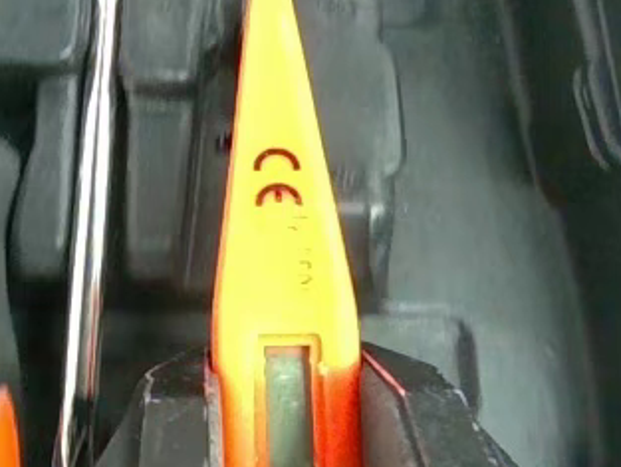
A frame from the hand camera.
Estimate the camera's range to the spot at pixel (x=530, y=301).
134 millimetres

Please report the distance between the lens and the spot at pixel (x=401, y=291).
130 millimetres

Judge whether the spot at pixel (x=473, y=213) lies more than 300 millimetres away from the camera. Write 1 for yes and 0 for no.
0

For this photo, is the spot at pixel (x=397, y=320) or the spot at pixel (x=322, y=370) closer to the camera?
the spot at pixel (x=322, y=370)

